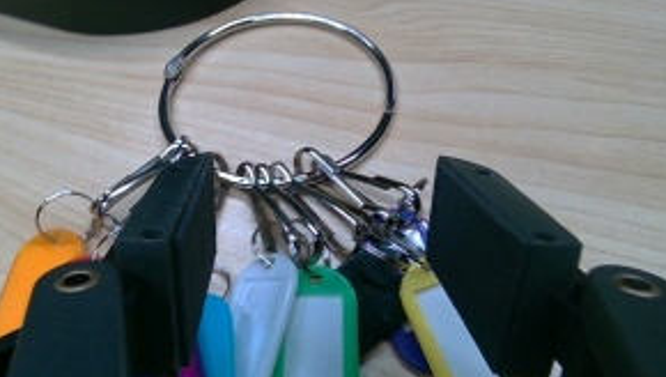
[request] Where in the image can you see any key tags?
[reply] (313, 339)
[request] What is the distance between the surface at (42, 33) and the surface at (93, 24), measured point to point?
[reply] Looks like 0.027 metres.
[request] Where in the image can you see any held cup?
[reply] I don't see the held cup anywhere in the frame.
